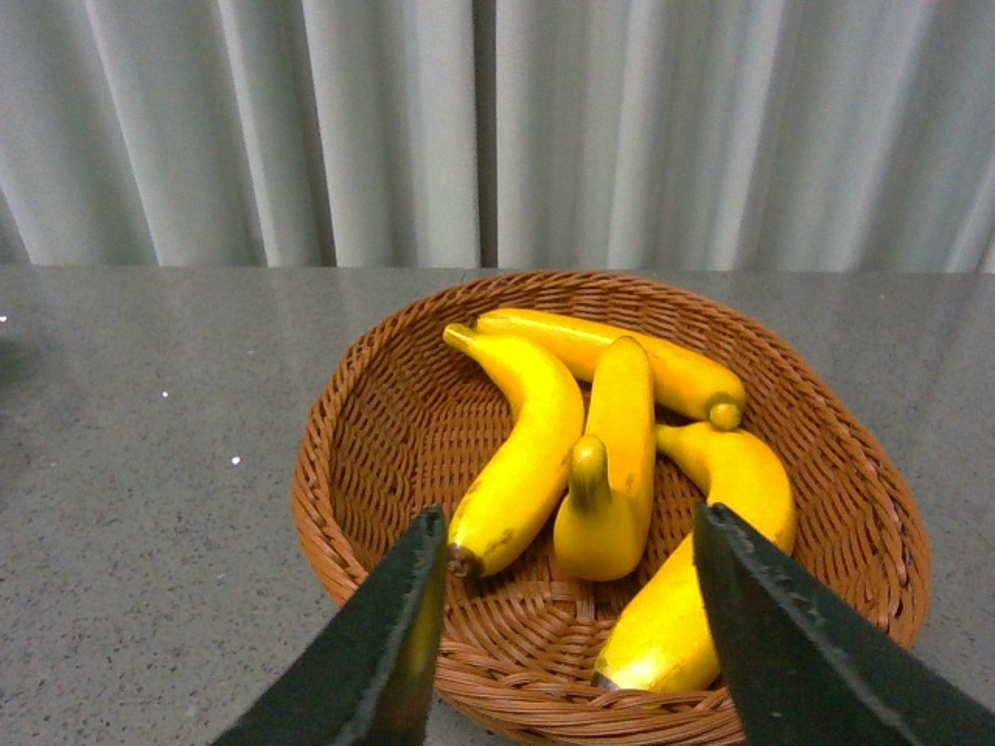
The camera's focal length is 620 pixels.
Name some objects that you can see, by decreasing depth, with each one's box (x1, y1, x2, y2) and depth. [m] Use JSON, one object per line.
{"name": "brown wicker basket", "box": [292, 270, 931, 746], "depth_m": 0.365}
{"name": "yellow banana", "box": [476, 308, 746, 431], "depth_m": 0.352}
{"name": "yellow banana", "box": [443, 323, 585, 577], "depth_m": 0.280}
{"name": "yellow banana", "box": [553, 336, 656, 581], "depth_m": 0.253}
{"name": "yellow banana", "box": [594, 423, 796, 693], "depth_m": 0.213}

